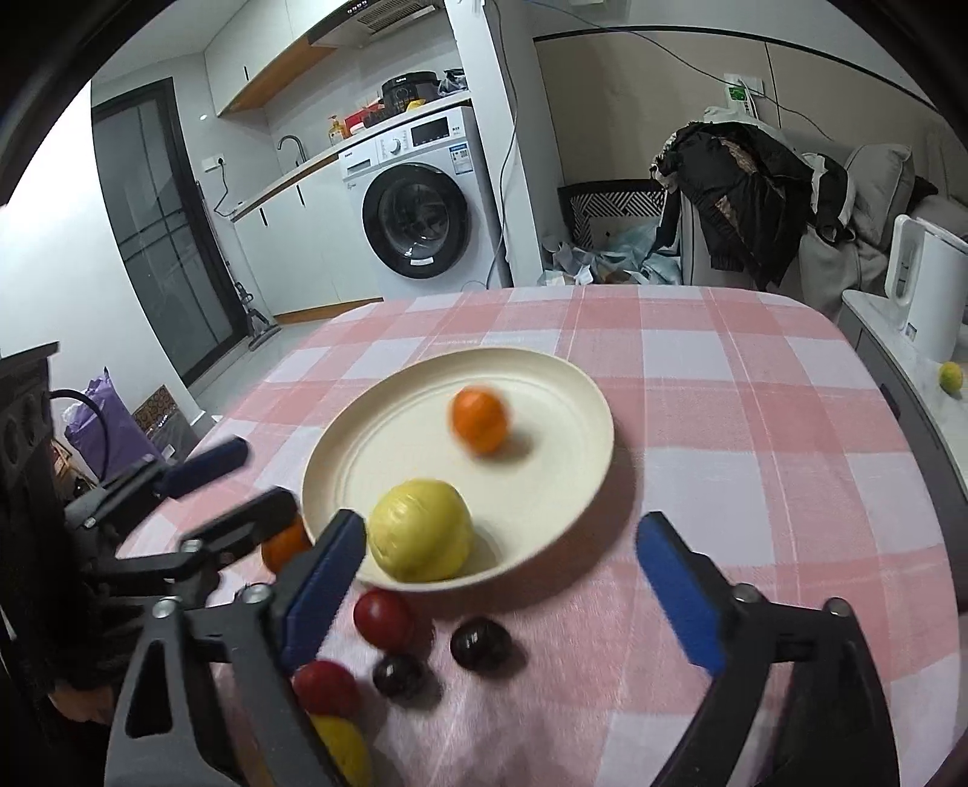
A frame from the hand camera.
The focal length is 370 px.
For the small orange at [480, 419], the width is 0.04 m.
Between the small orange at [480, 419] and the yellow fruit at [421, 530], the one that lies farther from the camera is the small orange.
